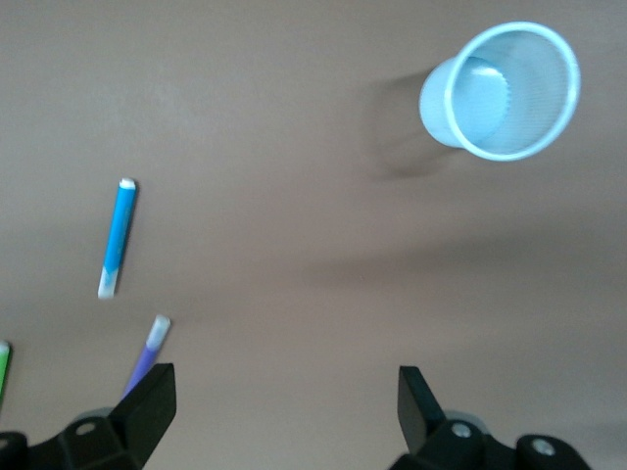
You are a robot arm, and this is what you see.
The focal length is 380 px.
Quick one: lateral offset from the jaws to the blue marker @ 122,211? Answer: 0.183 meters to the left.
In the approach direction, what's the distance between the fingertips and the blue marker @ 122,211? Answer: About 0.229 meters.
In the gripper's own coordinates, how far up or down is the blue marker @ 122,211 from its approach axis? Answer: 0.060 meters up.
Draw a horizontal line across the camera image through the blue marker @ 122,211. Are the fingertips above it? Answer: No.
